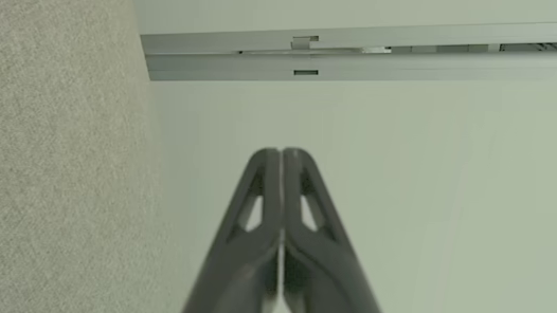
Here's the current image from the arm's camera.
1. Is point x=254, y=250 or is point x=532, y=216 the farther one from the camera?
Point x=532, y=216
2. Depth of point x=415, y=220 from the viewer?
89.8 cm
3. Going by depth from the camera, is point x=140, y=240 the nearer one relative to point x=534, y=166?
Yes
4. Quick check: how far is point x=217, y=93 from point x=415, y=220?
40.9 cm
5. Work out how far point x=226, y=179 is from the camera's viewpoint.
85.8 cm
6. Measure point x=532, y=216 to point x=534, y=166, straight line.
10.6 cm
7. Estimate depth: point x=217, y=93.
76.9 cm
8. How far from point x=254, y=250 is point x=140, y=240?
32.2 cm
